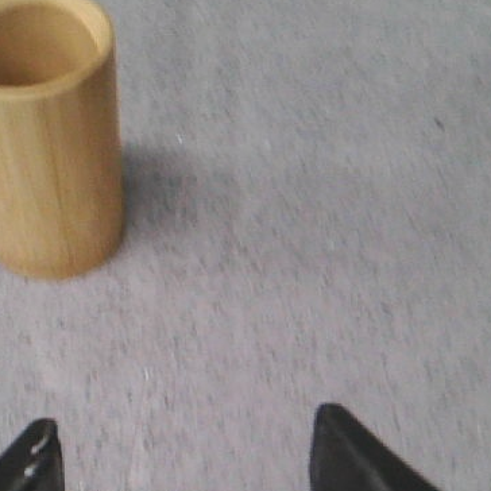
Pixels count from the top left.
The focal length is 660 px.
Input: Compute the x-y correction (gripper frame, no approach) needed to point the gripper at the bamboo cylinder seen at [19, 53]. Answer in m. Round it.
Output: 0.08 to the left; 0.06 up
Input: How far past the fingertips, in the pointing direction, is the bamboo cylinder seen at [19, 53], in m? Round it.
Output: 0.24
